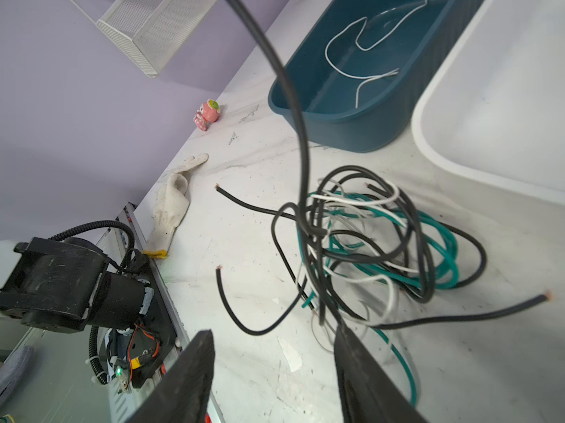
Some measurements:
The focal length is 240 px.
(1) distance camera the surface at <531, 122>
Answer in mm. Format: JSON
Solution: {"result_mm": 185}
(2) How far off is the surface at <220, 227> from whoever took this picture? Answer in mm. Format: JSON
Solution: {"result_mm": 332}
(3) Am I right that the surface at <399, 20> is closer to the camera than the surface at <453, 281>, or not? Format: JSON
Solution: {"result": false}
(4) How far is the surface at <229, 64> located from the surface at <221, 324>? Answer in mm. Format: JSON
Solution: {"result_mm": 580}
